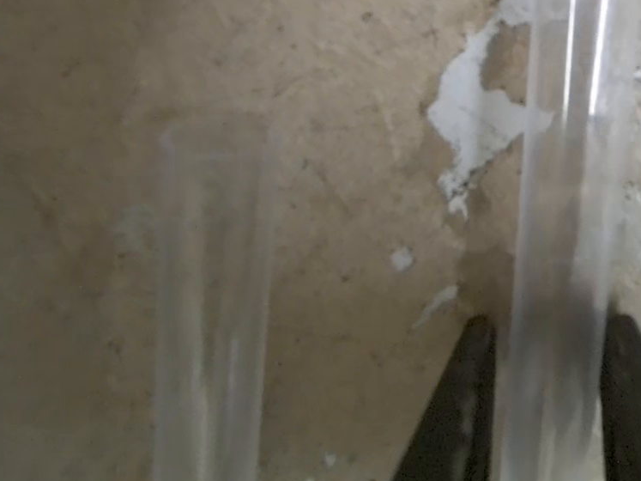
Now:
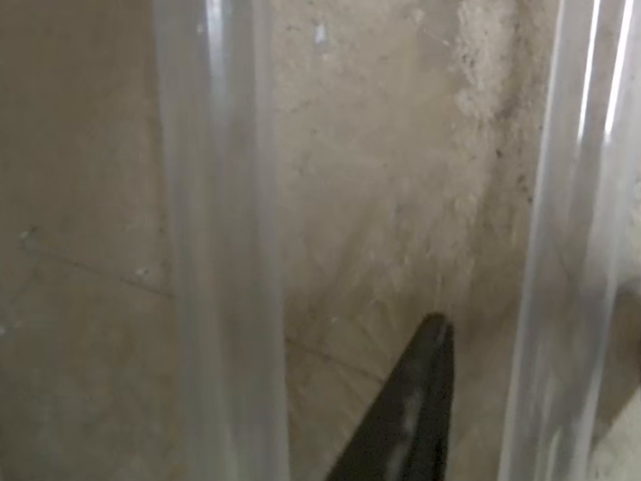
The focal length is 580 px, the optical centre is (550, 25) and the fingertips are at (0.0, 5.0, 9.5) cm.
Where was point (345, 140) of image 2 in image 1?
[4, 413]
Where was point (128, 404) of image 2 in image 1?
out of view
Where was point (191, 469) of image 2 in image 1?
out of view
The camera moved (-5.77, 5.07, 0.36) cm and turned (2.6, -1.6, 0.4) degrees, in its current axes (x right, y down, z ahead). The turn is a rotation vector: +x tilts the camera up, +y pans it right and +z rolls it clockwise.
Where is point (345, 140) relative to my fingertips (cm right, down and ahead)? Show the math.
In image 1: (4, 413)
Lens distortion: small
Corrected for the turn = (4, 413) rotated by (-2.6, 1.6, -0.4) degrees = (20, 445)
Parallax in x = 20 - 345 = -325 px
Pixels from centre = 20 - 550 = -530 px
Depth = (focal length × move right - pixels from centre × move ahead) / parallax = (580 × (-5.77) - (-530) × 0.36) / (-325) = (-3346.6 - (-190.8)) / (-325) = -3155.8 / (-325) = 9.7 cm
Right of the camera = (x - centre x) × depth / focal length = (345 - 550) × 9.7 / 580 = -3.4 cm
Down from the camera = (y - centre y) × depth / focal length = (140 - 25) × 9.7 / 580 = 1.9 cm
Offset = (right, down, depth) - fingertips = (-3.4, 1.9, 9.7) - (0.0, 5.0, 9.5) = (-3.4, -3.1, 0.2) cm
If I closed now, would that point be between the fingertips? no
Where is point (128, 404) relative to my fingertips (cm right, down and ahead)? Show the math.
In image 1: out of view, so can't triangulate
Estimated depth ≈ 10.4 cm
Right of the camera ≈ -7.6 cm
Down from the camera ≈ 6.4 cm
Offset = (right, down, depth) - fingertips = (-7.6, 6.4, 10.4) - (0.0, 5.0, 9.5) = (-7.6, 1.4, 0.9) cm
If I closed now, would that point be between the fingertips? no
